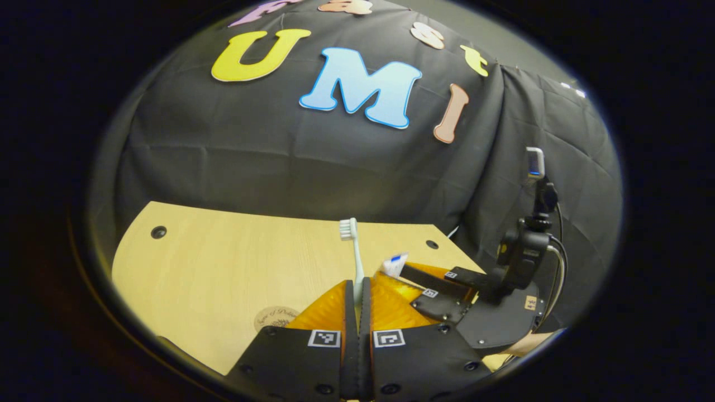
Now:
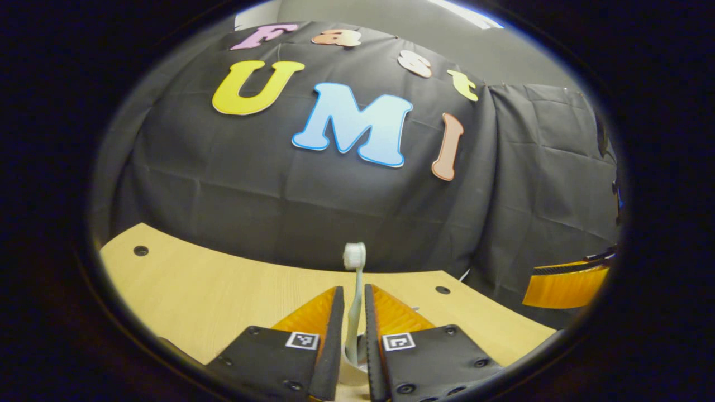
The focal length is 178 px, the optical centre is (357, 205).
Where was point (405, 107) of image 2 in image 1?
[415, 74]
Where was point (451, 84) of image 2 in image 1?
[463, 58]
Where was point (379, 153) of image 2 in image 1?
[385, 115]
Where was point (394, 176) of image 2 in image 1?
[398, 137]
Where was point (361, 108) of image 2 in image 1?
[369, 72]
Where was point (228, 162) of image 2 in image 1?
[234, 126]
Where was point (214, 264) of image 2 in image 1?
[233, 226]
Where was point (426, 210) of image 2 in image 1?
[424, 169]
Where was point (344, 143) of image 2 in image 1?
[352, 104]
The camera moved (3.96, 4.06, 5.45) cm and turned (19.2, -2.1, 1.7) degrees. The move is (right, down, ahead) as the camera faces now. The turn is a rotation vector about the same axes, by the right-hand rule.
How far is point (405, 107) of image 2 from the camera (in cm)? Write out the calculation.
Match in image 1: (415, 74)
Lens distortion: too large to triangulate
Depth by eye ~ 64.6 cm
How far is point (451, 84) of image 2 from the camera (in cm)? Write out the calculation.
Match in image 1: (463, 58)
Lens distortion: too large to triangulate
Depth by eye ~ 68.5 cm
